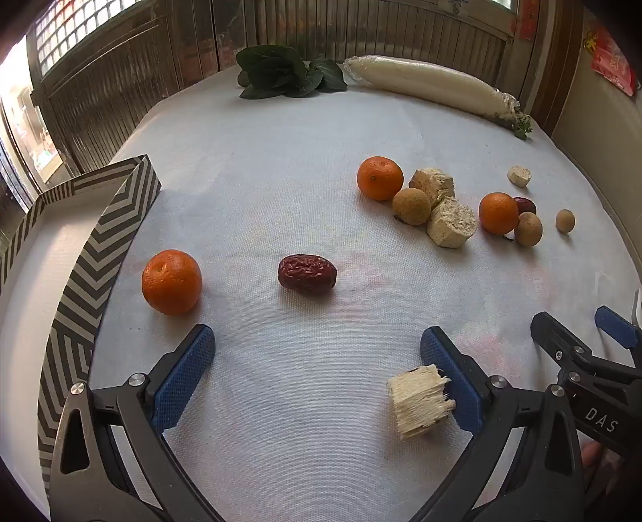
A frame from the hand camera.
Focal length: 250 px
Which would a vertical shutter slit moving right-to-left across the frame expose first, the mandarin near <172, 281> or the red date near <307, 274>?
The red date

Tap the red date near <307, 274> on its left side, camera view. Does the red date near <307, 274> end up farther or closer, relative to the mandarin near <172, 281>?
Farther

